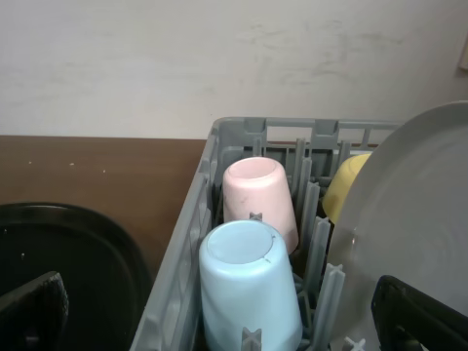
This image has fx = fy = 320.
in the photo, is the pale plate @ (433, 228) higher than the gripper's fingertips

Yes.

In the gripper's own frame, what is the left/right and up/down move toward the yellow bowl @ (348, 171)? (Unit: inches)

Go 5.3 in right and 2.3 in down.

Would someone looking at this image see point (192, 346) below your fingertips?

Yes.

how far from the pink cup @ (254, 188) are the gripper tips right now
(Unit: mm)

Around 185 mm, I'd say.

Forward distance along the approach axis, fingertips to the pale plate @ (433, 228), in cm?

That'd be 10.0 cm.

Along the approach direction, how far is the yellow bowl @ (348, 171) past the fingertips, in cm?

22.1 cm forward.

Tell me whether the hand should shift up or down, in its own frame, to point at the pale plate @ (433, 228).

It's down.

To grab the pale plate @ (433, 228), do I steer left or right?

I'd say right.

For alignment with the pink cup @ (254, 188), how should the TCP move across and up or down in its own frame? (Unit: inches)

Shift 1.3 in right and 2.1 in down.

